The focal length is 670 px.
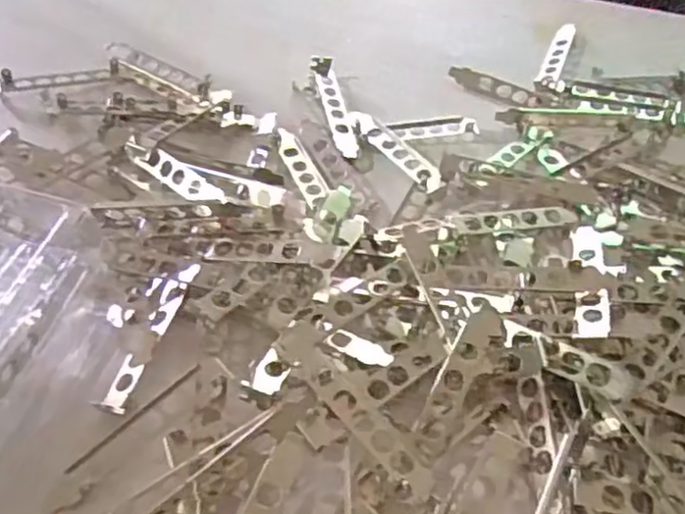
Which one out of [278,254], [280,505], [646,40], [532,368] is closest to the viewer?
[280,505]

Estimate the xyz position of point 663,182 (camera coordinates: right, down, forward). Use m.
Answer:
(0.247, -0.057, 0.517)

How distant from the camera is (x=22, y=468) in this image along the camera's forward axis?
358mm

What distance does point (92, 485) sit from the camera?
367mm

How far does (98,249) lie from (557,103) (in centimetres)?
41.3

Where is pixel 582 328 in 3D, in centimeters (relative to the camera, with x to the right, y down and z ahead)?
(14.3, 4.2, 40.1)

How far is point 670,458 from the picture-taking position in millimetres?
376

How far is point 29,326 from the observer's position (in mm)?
371

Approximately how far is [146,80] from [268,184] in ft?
0.70

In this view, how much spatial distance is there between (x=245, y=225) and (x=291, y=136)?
12.8cm

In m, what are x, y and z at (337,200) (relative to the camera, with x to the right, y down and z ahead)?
(-0.004, -0.042, 0.506)

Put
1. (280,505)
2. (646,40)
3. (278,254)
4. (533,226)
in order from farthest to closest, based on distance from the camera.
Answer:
1. (646,40)
2. (533,226)
3. (278,254)
4. (280,505)

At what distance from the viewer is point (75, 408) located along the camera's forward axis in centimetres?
38.6

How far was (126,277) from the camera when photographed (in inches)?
17.93

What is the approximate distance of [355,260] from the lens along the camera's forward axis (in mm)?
483

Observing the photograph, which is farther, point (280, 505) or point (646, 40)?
point (646, 40)

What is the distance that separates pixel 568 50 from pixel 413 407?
17.44 inches

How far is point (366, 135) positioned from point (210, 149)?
0.13 meters

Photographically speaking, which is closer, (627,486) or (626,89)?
(627,486)

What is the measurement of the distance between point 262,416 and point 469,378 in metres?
0.12

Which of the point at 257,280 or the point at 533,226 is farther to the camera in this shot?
the point at 533,226

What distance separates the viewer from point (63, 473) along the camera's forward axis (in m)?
0.37

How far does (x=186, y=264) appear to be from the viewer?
0.46 metres
